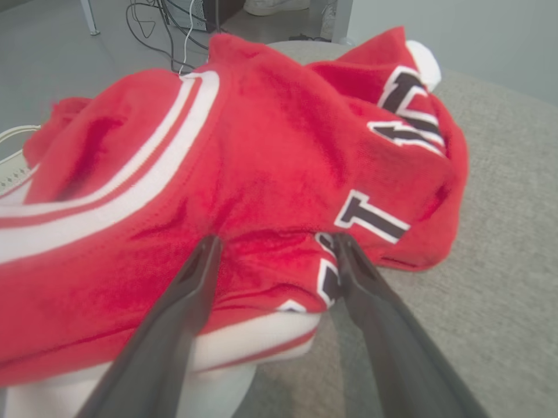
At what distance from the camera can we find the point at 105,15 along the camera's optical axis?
1240 millimetres

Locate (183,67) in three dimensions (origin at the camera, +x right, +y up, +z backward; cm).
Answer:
(-31.4, 46.7, -95.9)

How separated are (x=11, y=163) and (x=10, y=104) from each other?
579 mm

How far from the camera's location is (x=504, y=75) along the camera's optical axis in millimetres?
428

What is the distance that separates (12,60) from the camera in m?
1.059

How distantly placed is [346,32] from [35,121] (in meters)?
0.902

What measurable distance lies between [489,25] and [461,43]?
0.137 feet

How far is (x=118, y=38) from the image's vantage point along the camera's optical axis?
1.108 meters

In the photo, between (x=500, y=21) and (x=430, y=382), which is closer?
(x=430, y=382)

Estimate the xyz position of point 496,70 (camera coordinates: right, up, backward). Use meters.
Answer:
(0.333, 0.213, -0.431)

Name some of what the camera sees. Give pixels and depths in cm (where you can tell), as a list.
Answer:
- pale perforated basket [3, 168]: 51.1 cm
- garment [259, 144]

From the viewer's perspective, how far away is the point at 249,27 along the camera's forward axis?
118.3 cm

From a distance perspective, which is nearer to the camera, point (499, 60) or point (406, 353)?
point (406, 353)

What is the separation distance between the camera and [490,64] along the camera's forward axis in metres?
0.430

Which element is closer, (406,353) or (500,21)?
(406,353)

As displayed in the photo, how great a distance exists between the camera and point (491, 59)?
1.396 feet

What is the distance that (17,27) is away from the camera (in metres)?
1.230

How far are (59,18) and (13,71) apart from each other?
1.423ft
